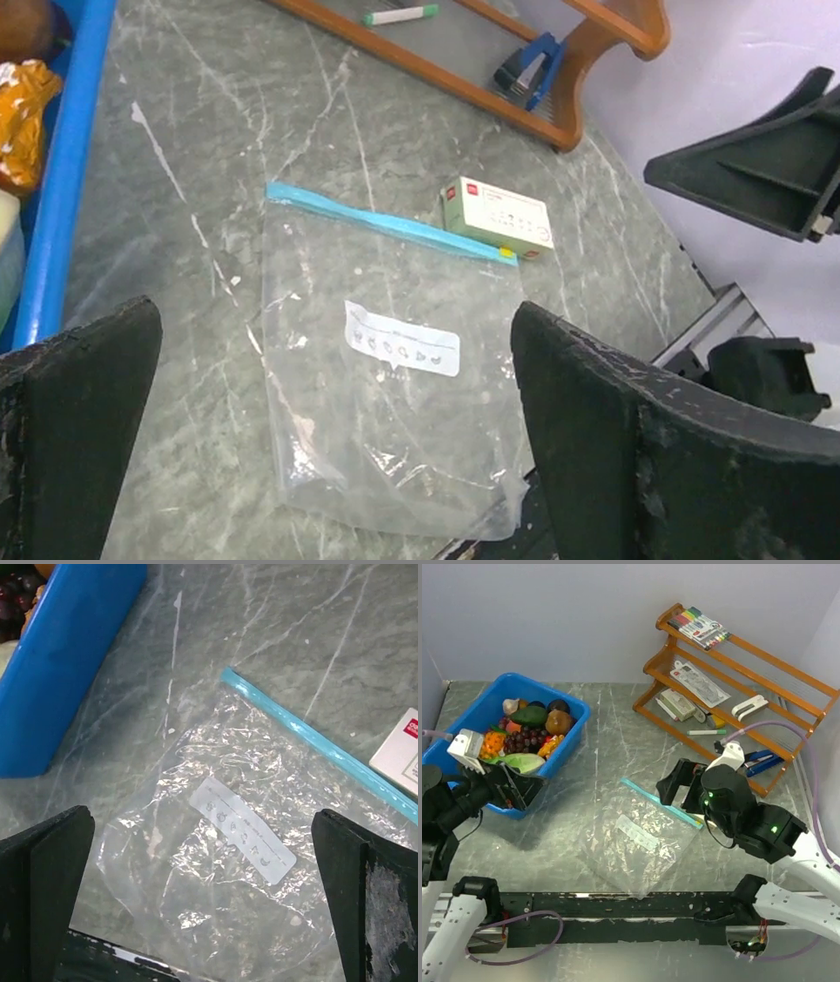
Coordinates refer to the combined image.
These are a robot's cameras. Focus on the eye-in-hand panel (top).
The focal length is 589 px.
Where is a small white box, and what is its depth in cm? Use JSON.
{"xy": [498, 218], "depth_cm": 58.3}
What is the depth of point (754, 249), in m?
0.76
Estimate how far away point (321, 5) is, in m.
0.62
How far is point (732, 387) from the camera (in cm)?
51.5
